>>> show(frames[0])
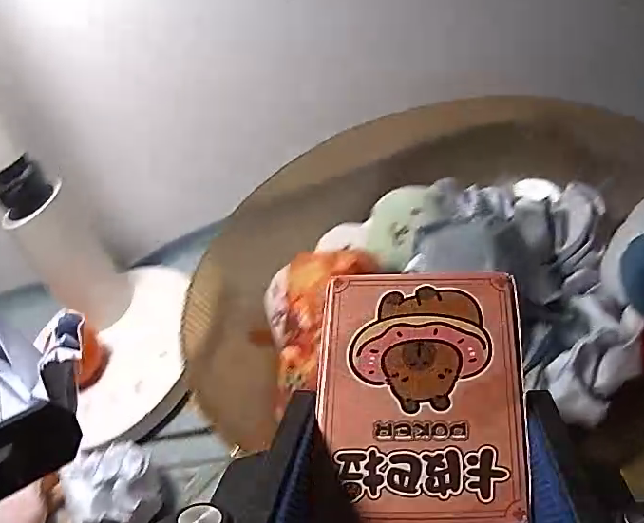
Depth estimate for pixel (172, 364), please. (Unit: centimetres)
34.5 cm
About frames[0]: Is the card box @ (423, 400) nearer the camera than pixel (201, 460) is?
Yep
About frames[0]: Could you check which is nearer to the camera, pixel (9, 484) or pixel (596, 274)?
Pixel (9, 484)
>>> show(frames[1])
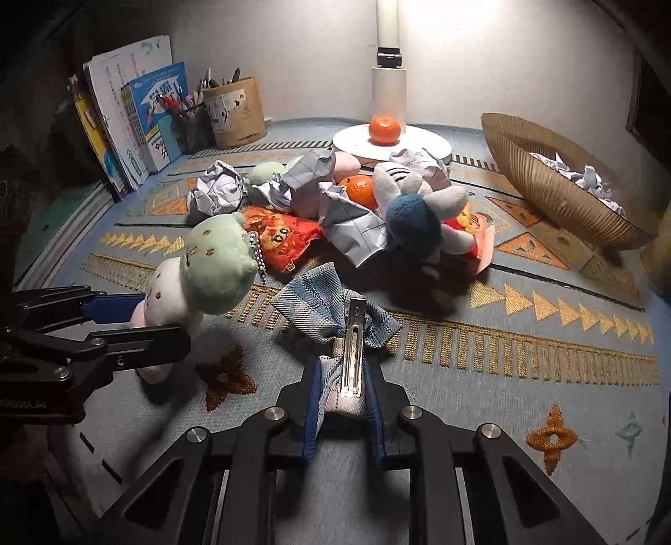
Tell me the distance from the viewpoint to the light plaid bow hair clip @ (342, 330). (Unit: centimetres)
13.0 cm
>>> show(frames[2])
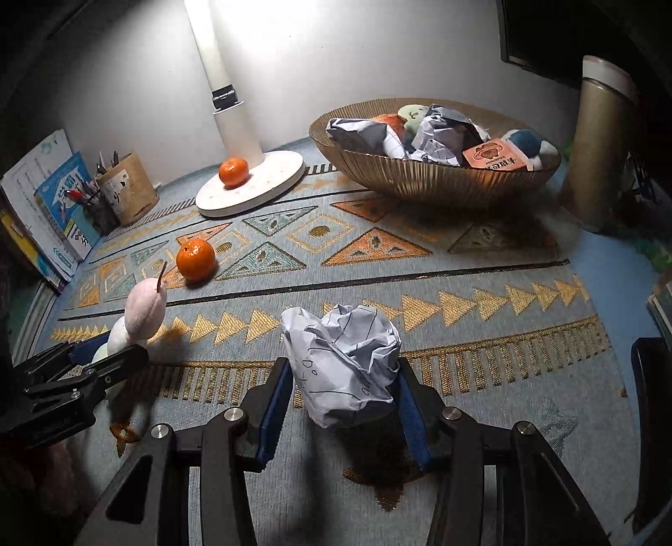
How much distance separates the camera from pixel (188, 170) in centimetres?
38.2 cm
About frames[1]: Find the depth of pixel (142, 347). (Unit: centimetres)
8.7 cm
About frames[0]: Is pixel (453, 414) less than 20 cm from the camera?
Yep
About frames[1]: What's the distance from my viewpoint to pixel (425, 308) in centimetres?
15.6 cm
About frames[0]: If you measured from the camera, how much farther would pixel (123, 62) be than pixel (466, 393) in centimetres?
24.6 cm
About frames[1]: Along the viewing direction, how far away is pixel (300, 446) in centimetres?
6.8 cm
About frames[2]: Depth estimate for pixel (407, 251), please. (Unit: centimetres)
19.8 cm
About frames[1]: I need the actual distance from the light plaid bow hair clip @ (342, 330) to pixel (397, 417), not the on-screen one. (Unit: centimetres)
5.9 cm
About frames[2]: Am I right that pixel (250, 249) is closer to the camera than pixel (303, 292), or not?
Nope
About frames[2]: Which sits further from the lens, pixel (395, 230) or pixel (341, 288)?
Pixel (395, 230)
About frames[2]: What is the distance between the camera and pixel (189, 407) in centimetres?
14.4 cm
